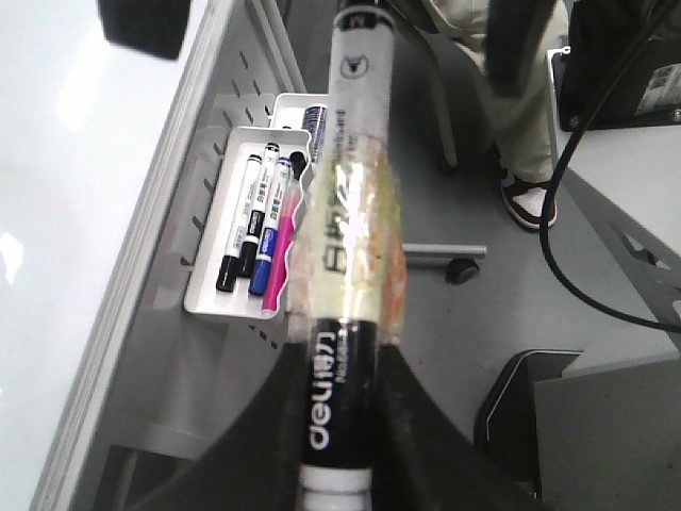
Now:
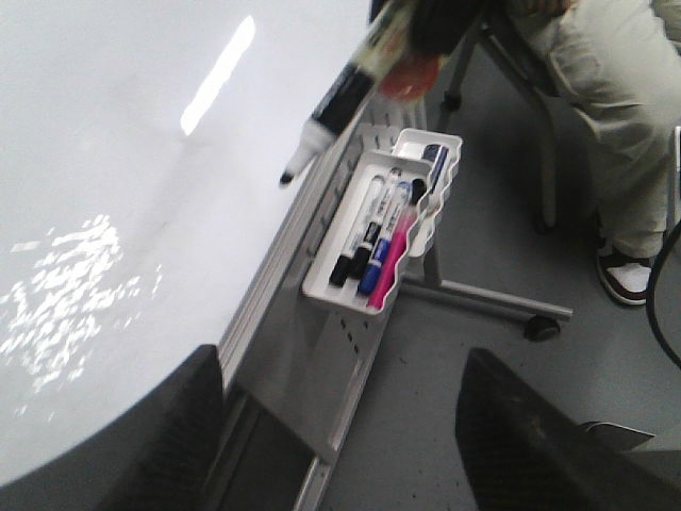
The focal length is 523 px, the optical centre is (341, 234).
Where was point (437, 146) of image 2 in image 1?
[317, 108]
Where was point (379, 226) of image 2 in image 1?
[262, 213]
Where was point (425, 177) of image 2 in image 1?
[304, 148]
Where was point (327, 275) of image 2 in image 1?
[212, 282]
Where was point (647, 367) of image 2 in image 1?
[563, 286]
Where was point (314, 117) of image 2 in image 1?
moved
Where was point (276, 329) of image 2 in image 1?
[159, 361]
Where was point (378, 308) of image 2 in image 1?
[273, 310]
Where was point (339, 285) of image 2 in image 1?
[229, 291]
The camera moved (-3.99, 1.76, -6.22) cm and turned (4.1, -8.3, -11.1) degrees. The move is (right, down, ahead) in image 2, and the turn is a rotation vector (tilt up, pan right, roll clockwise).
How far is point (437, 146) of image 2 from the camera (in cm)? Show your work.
Same point in image 1: (317, 108)
Lens distortion: small
Corrected for the turn = (317, 108) rotated by (-4.1, 8.3, 11.1) degrees = (413, 151)
Disparity in x = 413 − 437 = -24 px
Pixels from centre = 413 − 341 = 72 px
Depth = (focal length × move right − pixels from centre × move ahead) / disparity = (523 × (-3.99) − 72 × (-6.22)) / (-24) = (-2086.77 − (-447.84)) / (-24) = -1638.93 / (-24) = 68.3 cm
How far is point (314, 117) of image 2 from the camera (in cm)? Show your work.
Same point in image 1: it moved, so can't triangulate
Depth ≈ 20.5 cm
